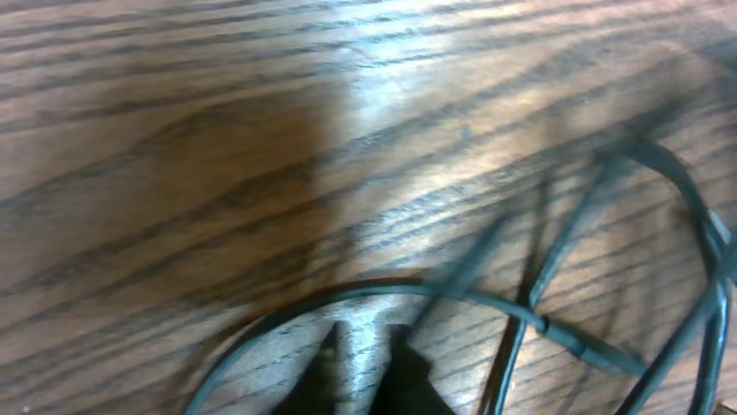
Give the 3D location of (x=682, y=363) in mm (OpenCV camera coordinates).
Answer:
(119, 59, 141)

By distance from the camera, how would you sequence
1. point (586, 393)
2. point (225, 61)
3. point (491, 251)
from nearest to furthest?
point (225, 61)
point (491, 251)
point (586, 393)

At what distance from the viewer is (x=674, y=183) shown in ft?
0.392

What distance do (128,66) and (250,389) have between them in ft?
0.291

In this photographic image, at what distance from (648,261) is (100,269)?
6.45 inches

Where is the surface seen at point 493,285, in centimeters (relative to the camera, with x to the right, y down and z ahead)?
(3.8, 2.4, 11.5)

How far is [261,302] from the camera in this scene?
3.98 inches

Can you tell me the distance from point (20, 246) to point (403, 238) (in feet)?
0.303

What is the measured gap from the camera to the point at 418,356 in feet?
0.379

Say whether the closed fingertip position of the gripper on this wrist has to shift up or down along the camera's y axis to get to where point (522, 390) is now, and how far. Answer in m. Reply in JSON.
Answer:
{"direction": "down", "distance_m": 0.029}

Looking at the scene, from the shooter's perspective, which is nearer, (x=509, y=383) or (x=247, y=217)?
(x=247, y=217)

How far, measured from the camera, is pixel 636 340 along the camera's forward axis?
0.133 metres

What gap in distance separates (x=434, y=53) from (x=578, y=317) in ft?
0.321

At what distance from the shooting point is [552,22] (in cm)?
9.9

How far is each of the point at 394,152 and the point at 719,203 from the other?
0.380 ft

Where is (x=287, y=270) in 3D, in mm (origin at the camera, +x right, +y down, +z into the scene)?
(-22, 17, 100)

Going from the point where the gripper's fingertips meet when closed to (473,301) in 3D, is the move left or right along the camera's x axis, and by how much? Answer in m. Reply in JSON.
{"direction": "right", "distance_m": 0.033}

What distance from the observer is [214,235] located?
3.71 inches

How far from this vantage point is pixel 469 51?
0.096 m

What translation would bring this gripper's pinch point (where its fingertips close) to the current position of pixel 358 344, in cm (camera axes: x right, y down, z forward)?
(-0.2, 0.6, 1.5)

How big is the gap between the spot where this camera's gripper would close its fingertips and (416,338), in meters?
0.025

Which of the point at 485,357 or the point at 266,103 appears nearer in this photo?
the point at 266,103

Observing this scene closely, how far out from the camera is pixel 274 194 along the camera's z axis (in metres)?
0.095

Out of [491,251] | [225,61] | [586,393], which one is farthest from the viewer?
[586,393]

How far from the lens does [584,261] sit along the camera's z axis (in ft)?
0.393

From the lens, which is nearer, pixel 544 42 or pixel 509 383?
pixel 544 42
